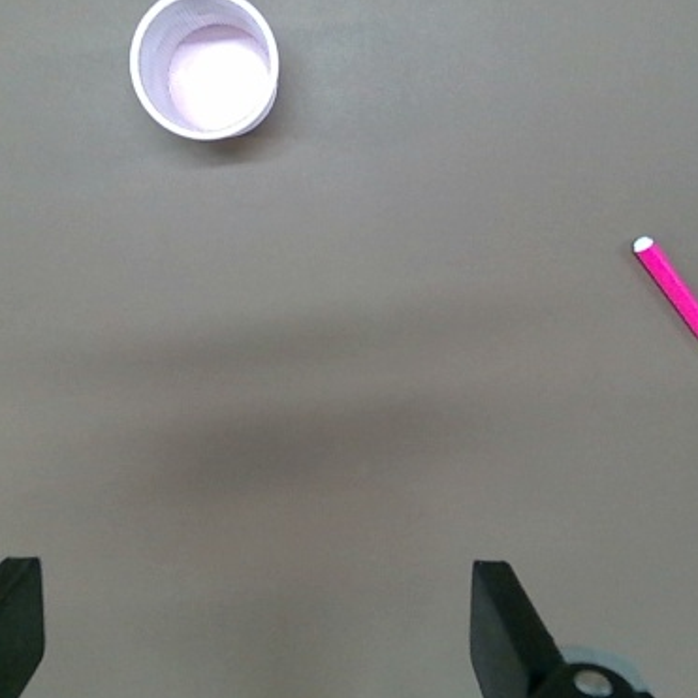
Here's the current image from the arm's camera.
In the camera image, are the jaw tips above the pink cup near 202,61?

no

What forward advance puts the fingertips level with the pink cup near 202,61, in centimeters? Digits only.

37

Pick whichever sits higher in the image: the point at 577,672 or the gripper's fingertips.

the gripper's fingertips

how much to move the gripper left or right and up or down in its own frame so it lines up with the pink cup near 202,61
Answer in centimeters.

left: 6; up: 20

